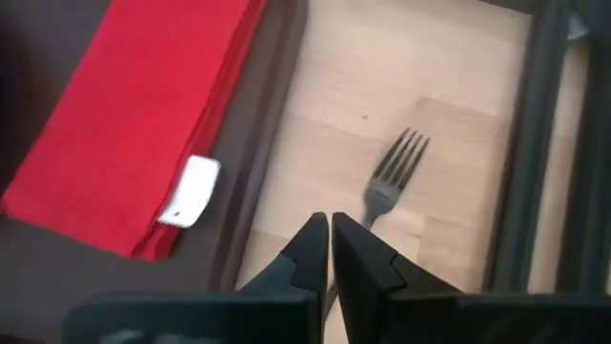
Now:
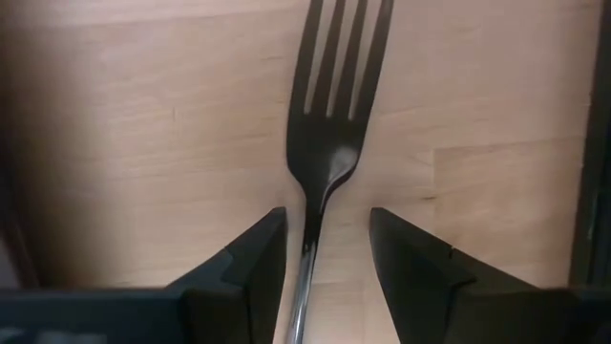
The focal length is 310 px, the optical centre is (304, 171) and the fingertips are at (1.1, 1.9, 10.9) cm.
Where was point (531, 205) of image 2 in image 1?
[464, 259]
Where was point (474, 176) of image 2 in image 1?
[441, 234]
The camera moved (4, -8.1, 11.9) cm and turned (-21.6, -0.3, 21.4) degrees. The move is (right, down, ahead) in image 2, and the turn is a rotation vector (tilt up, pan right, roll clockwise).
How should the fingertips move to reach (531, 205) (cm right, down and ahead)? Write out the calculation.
In image 1: (464, 259)
Lens distortion: small
With the camera's turn undone = (464, 259) rotated by (21.6, 0.3, -21.4) degrees = (466, 78)
Parallax in y = 78 - 205 = -127 px
Pixels from centre = 78 - 171 = -93 px
Depth = (focal length · move down - pixels from centre · move ahead) / parallax = (310 · (-8.1) - (-93) · 11.9) / (-127) = (-2511 - (-1106.7)) / (-127) = -1404.3 / (-127) = 11.1 cm
Right of the camera ≈ 8.3 cm
Down from the camera ≈ 1.3 cm
From the fingertips = (right, down, depth) - fingertips = (8.3, 1.3, 11.1) - (1.1, 1.9, 10.9) = (7.2, -0.6, 0.2) cm
Is that point where the fingertips would close? no
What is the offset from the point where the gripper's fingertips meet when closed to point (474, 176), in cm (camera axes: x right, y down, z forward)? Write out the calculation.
In image 1: (441, 234)
Lens distortion: small
With the camera's turn undone = (441, 234) rotated by (21.6, 0.3, -21.4) degrees = (438, 62)
Parallax in y = 62 - 176 = -114 px
Pixels from centre = 62 - 171 = -109 px
Depth = (focal length · move down - pixels from centre · move ahead) / parallax = (310 · (-8.1) - (-109) · 11.9) / (-114) = (-2511 - (-1297.1)) / (-114) = -1213.9 / (-114) = 10.6 cm
Right of the camera = (x - centre x) · depth / focal length = (474 - 304) · 10.6 / 310 = 5.8 cm
Down from the camera = (y - centre y) · depth / focal length = (176 - 171) · 10.6 / 310 = 0.2 cm
From the fingertips = (right, down, depth) - fingertips = (5.8, 0.2, 10.6) - (1.1, 1.9, 10.9) = (4.7, -1.7, -0.3) cm
Is that point where the fingertips would close? maybe
